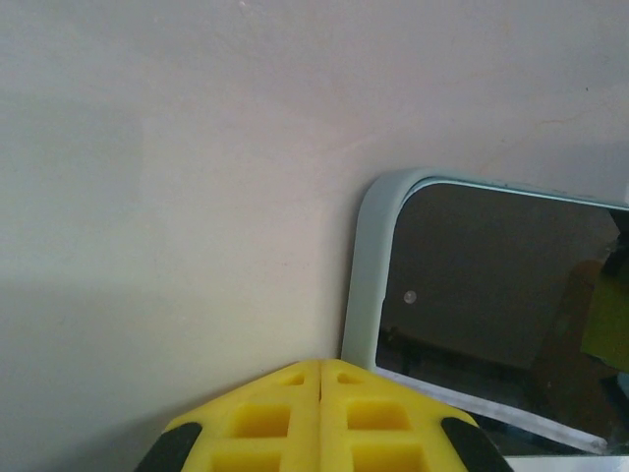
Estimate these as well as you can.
distance the spot at pixel (512, 263) and the spot at pixel (294, 311)
Answer in cm.

6.3 centimetres

Depth check: which is nearer the camera, the spot at pixel (512, 266) or the spot at pixel (219, 260)?

The spot at pixel (219, 260)

what depth is the spot at pixel (171, 190) at
Answer in cm.

6.9 centimetres

